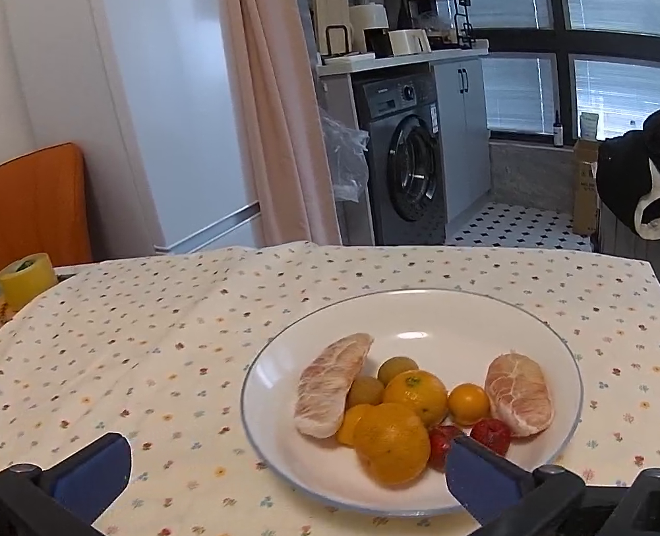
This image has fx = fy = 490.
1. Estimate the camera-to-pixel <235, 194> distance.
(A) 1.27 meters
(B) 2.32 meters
(A) 1.27 meters
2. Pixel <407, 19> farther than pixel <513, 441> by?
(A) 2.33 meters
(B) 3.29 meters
(A) 2.33 meters
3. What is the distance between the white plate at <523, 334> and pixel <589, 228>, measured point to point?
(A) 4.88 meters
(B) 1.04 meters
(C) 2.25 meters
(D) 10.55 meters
(C) 2.25 meters
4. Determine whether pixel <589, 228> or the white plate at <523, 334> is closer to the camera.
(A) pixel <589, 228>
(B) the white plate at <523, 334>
(B) the white plate at <523, 334>
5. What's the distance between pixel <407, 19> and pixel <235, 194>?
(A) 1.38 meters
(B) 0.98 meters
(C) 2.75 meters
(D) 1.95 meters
(D) 1.95 meters
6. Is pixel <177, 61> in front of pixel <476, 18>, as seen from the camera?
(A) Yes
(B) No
(A) Yes
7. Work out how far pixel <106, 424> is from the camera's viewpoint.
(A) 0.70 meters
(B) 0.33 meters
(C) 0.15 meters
(B) 0.33 meters
